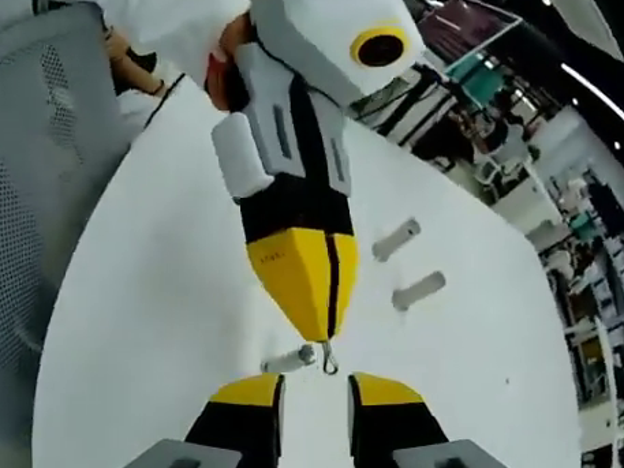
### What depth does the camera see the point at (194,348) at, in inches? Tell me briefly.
The range from the camera to the point at (194,348) is 7.5 in.

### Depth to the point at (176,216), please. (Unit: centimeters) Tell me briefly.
The camera is separated from the point at (176,216) by 24.6 cm.

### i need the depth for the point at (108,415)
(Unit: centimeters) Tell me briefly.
In this image, the depth of the point at (108,415) is roughly 13.0 cm.

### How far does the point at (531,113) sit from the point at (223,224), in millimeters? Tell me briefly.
Measured in 3D, the distance from the point at (223,224) to the point at (531,113) is 5750 mm.

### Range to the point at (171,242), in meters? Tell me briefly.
The z-distance from the camera to the point at (171,242) is 0.229 m.

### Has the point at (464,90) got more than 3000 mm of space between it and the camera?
no

